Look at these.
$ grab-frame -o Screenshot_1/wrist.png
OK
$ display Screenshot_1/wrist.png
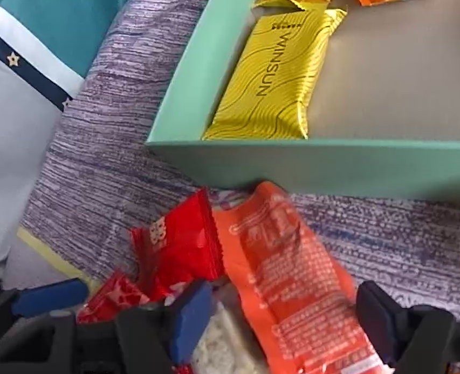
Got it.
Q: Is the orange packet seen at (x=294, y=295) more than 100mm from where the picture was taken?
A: yes
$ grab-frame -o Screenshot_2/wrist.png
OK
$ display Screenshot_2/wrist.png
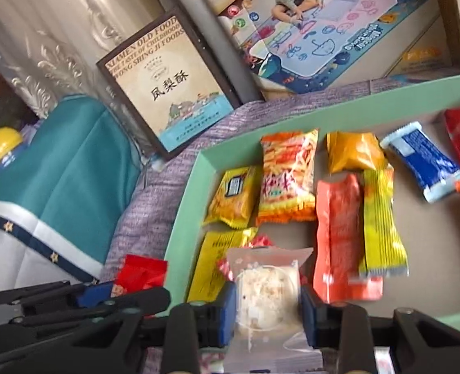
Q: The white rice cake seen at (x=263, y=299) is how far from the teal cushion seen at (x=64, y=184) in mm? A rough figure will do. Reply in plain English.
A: Taking depth into account, the teal cushion seen at (x=64, y=184) and the white rice cake seen at (x=263, y=299) are 441mm apart.
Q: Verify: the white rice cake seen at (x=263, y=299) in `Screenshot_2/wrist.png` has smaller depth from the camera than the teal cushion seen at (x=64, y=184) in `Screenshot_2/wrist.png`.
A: yes
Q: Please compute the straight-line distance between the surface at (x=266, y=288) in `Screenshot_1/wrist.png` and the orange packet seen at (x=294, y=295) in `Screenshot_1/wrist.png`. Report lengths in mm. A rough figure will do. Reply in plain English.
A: Straight-line distance, the surface at (x=266, y=288) in `Screenshot_1/wrist.png` to the orange packet seen at (x=294, y=295) in `Screenshot_1/wrist.png`: 16mm.
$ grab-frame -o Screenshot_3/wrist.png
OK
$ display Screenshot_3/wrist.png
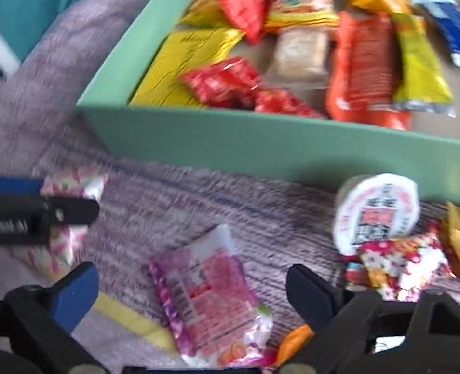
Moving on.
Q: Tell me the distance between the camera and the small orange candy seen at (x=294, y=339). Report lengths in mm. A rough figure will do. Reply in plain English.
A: Measured from the camera, the small orange candy seen at (x=294, y=339) is 156mm away.
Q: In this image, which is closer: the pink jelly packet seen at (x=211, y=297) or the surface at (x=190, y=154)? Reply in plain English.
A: In the comparison between the pink jelly packet seen at (x=211, y=297) and the surface at (x=190, y=154), the closer to the camera is the pink jelly packet seen at (x=211, y=297).
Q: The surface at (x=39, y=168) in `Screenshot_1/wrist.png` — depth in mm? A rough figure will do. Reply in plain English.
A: The distance from the camera to the surface at (x=39, y=168) in `Screenshot_1/wrist.png` is 415mm.
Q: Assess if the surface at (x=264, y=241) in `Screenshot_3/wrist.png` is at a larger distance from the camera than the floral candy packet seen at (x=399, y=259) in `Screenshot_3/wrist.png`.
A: yes
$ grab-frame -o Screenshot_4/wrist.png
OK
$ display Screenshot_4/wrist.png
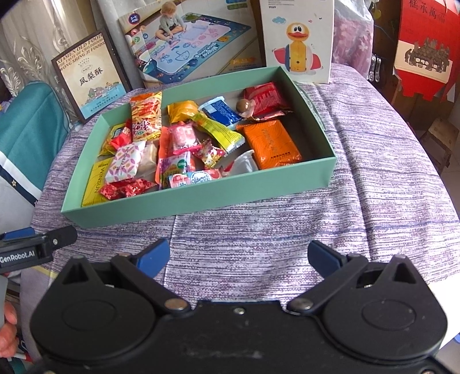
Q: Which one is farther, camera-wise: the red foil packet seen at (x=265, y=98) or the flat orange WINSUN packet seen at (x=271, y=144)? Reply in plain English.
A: When the red foil packet seen at (x=265, y=98) and the flat orange WINSUN packet seen at (x=271, y=144) are compared by camera distance, the farther is the red foil packet.
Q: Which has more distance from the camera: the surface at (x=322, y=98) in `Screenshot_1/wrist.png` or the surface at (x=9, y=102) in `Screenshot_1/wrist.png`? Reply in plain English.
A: Comparing the surface at (x=9, y=102) in `Screenshot_1/wrist.png` with the surface at (x=322, y=98) in `Screenshot_1/wrist.png`, the object at greater depth is the surface at (x=9, y=102) in `Screenshot_1/wrist.png`.
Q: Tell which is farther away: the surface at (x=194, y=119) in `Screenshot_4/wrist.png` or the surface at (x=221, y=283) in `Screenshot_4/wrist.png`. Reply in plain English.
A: Ranking the surface at (x=194, y=119) in `Screenshot_4/wrist.png` and the surface at (x=221, y=283) in `Screenshot_4/wrist.png` by depth, the farther comes out as the surface at (x=194, y=119) in `Screenshot_4/wrist.png`.
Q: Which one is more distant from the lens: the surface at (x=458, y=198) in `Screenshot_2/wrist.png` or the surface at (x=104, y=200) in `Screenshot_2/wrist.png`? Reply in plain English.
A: Measured from the camera, the farther of the surface at (x=458, y=198) in `Screenshot_2/wrist.png` and the surface at (x=104, y=200) in `Screenshot_2/wrist.png` is the surface at (x=104, y=200) in `Screenshot_2/wrist.png`.
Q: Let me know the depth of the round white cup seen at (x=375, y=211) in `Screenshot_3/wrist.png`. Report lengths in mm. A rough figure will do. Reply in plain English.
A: The round white cup seen at (x=375, y=211) in `Screenshot_3/wrist.png` lies at roughly 168mm from the camera.
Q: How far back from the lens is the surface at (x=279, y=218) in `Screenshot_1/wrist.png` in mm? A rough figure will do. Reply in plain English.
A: Measured from the camera, the surface at (x=279, y=218) in `Screenshot_1/wrist.png` is 199mm away.
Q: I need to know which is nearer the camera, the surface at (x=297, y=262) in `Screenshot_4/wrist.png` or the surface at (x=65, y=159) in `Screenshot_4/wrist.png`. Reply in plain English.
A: Between the surface at (x=65, y=159) in `Screenshot_4/wrist.png` and the surface at (x=297, y=262) in `Screenshot_4/wrist.png`, the nearer to the camera turns out to be the surface at (x=297, y=262) in `Screenshot_4/wrist.png`.
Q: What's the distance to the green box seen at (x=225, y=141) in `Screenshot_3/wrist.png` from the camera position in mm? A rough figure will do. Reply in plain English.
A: The depth of the green box seen at (x=225, y=141) in `Screenshot_3/wrist.png` is 197mm.
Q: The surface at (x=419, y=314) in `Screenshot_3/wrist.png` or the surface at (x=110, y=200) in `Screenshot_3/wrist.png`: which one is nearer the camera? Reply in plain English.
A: Of the surface at (x=419, y=314) in `Screenshot_3/wrist.png` and the surface at (x=110, y=200) in `Screenshot_3/wrist.png`, the shallower in depth is the surface at (x=419, y=314) in `Screenshot_3/wrist.png`.
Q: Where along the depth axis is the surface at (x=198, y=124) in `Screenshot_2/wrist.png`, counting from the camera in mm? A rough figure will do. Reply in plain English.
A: Looking through the camera, the surface at (x=198, y=124) in `Screenshot_2/wrist.png` is about 533mm away.
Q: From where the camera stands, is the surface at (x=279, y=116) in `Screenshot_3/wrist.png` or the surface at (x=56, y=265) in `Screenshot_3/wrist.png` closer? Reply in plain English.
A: Between the surface at (x=279, y=116) in `Screenshot_3/wrist.png` and the surface at (x=56, y=265) in `Screenshot_3/wrist.png`, the one closer to the camera is the surface at (x=279, y=116) in `Screenshot_3/wrist.png`.
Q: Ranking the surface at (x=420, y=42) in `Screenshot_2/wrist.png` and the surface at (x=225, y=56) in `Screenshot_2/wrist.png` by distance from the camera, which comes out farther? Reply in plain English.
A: When the surface at (x=420, y=42) in `Screenshot_2/wrist.png` and the surface at (x=225, y=56) in `Screenshot_2/wrist.png` are compared by camera distance, the farther is the surface at (x=225, y=56) in `Screenshot_2/wrist.png`.
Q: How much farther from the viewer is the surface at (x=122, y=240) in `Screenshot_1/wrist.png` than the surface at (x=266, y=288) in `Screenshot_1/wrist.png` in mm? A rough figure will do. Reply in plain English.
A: How much farther the surface at (x=122, y=240) in `Screenshot_1/wrist.png` is than the surface at (x=266, y=288) in `Screenshot_1/wrist.png` from the camera: 91mm.
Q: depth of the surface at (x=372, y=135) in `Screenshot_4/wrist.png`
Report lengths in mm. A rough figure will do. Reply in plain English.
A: Seen from the camera, the surface at (x=372, y=135) in `Screenshot_4/wrist.png` lies at a depth of 294mm.
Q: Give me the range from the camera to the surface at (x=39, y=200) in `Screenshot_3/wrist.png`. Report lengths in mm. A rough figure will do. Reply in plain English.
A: Looking through the camera, the surface at (x=39, y=200) in `Screenshot_3/wrist.png` is about 151mm away.
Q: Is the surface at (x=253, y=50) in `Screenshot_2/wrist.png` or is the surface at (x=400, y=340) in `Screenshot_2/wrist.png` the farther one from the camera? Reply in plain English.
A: Of the surface at (x=253, y=50) in `Screenshot_2/wrist.png` and the surface at (x=400, y=340) in `Screenshot_2/wrist.png`, the more distant from the viewpoint is the surface at (x=253, y=50) in `Screenshot_2/wrist.png`.
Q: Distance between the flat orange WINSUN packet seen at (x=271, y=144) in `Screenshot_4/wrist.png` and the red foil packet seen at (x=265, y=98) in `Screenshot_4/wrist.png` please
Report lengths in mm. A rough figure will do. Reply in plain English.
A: The distance separating the flat orange WINSUN packet seen at (x=271, y=144) in `Screenshot_4/wrist.png` and the red foil packet seen at (x=265, y=98) in `Screenshot_4/wrist.png` is roughly 109mm.
